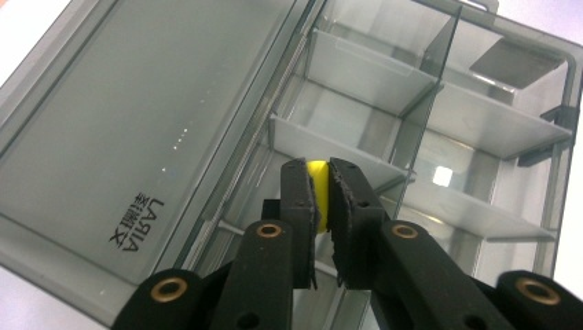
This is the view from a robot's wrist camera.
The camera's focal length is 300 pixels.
Depth estimate for the spot at pixel (406, 19), please. (Unit: mm)
About 187 mm

Depth estimate for the spot at pixel (458, 94), please. (Unit: mm)
About 139 mm

Depth estimate for the spot at pixel (101, 191), please. (Unit: mm)
About 153 mm

Depth estimate for the spot at pixel (256, 29), please. (Unit: mm)
About 185 mm

Depth estimate for the spot at pixel (454, 168), please. (Unit: mm)
About 170 mm

Depth estimate for the spot at pixel (180, 172), please. (Unit: mm)
About 157 mm

What's the camera depth reading for the spot at pixel (488, 124) in mm?
About 150 mm

